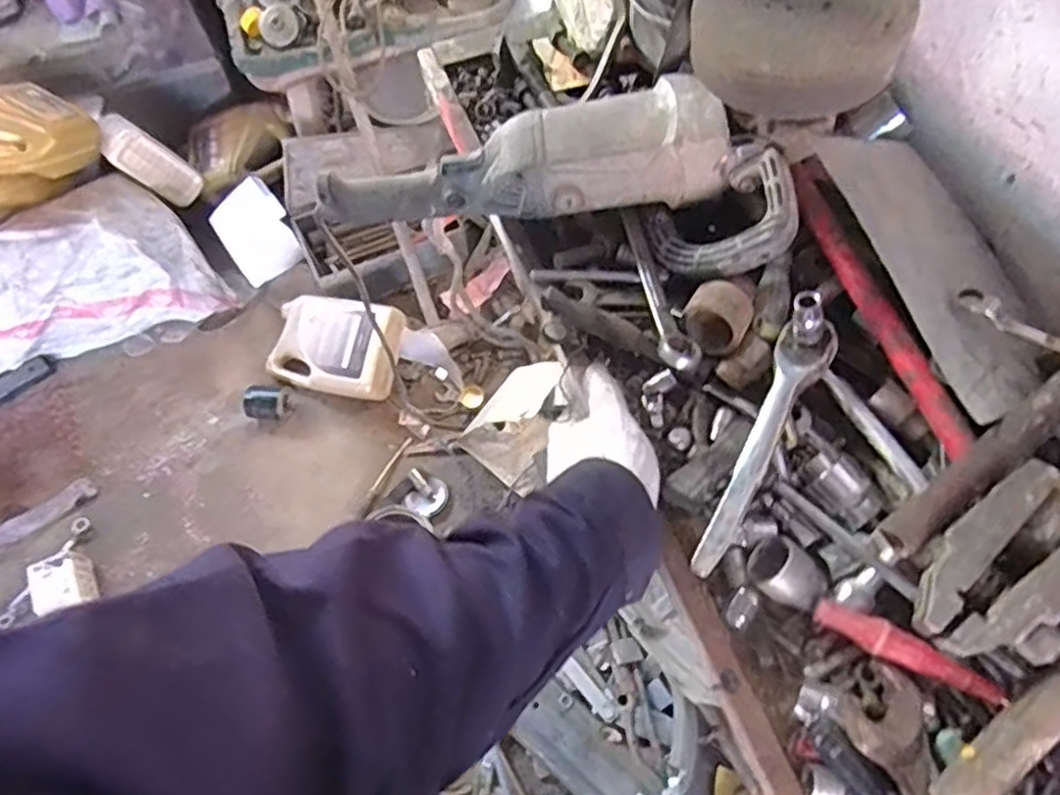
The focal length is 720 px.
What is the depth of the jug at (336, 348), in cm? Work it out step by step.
Opposite edges: (266, 360), (393, 384)
Actual size across the line of sight: about 29.3 cm
Apparent size = sqrt((393 - 266)^2 + (384 - 360)^2) = 129 px
Depth = focal length * actual size / apparent size = 720 * 29.3 / 129 = 163.5 cm
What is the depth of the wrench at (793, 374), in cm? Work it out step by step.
Opposite edges: (820, 294), (704, 577)
Actual size across the line of sight: about 21.6 cm
Apparent size = sqrt((820 - 704)^2 + (577 - 294)^2) = 306 px
Depth = focal length * actual size / apparent size = 720 * 21.6 / 306 = 50.8 cm
